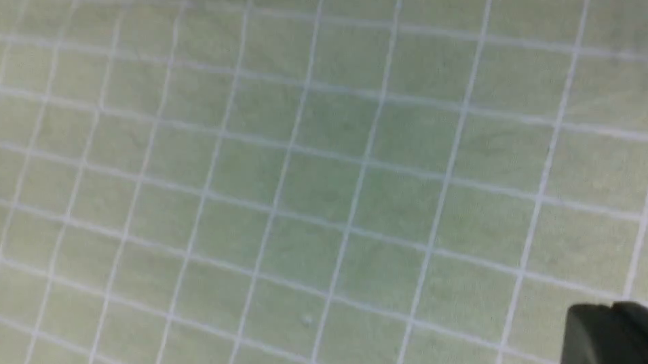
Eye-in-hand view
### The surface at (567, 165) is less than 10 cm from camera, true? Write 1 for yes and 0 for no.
0

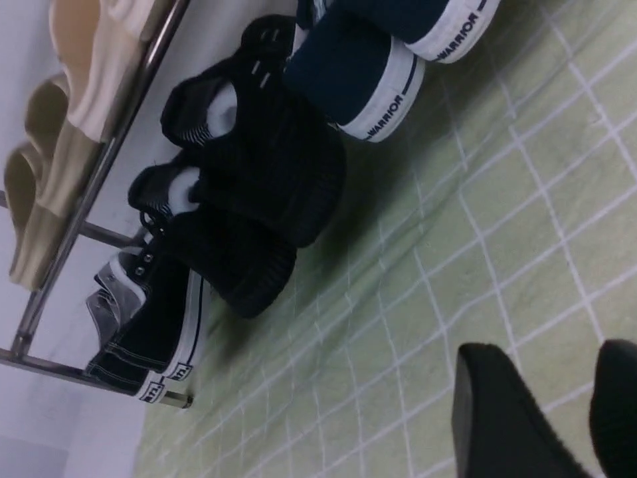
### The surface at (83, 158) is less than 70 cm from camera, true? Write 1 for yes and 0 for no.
1

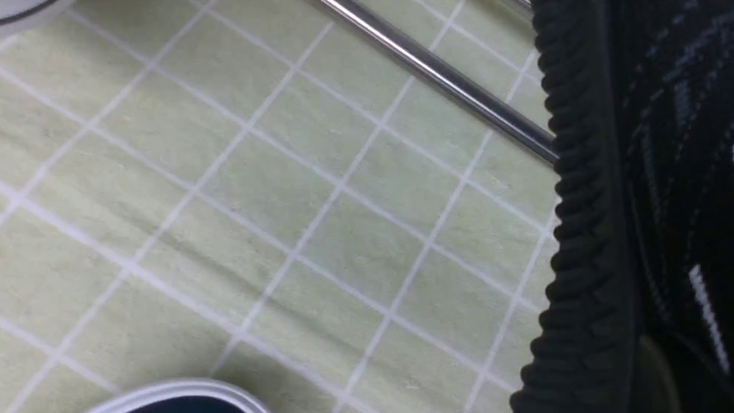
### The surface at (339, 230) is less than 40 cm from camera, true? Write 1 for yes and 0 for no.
1

